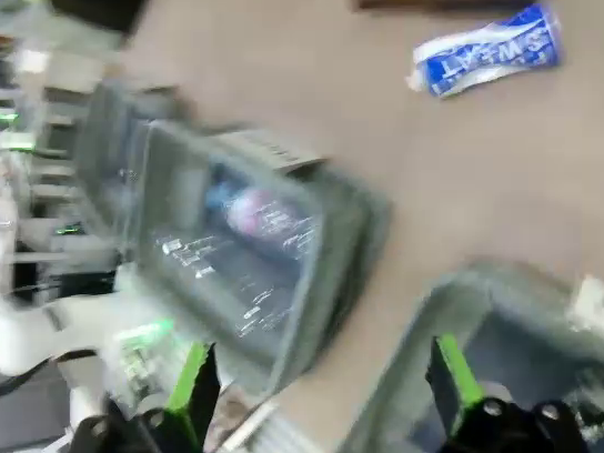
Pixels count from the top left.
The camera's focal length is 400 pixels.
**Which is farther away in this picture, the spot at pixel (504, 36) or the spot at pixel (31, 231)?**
the spot at pixel (31, 231)

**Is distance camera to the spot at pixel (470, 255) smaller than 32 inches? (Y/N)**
Y

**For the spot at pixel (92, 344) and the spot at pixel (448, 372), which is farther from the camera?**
the spot at pixel (92, 344)

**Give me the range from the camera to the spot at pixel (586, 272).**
about 10.6 inches

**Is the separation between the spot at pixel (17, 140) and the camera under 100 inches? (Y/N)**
Y

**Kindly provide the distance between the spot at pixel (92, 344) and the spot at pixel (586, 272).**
about 35.1 inches

